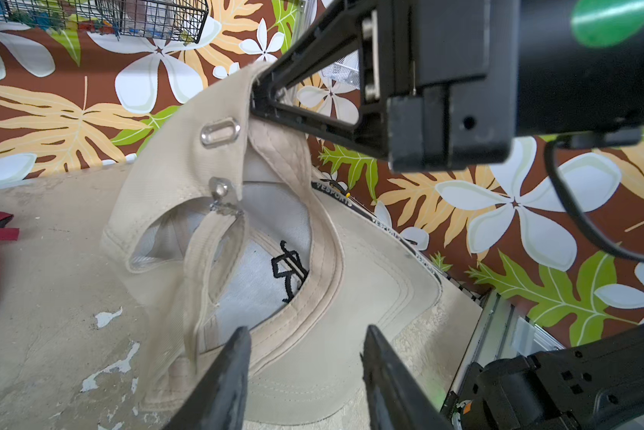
Operator: What about the small metal buckle at (221, 133), within 4 cm of the jaw tips?
A) Yes B) No
Robot: B) No
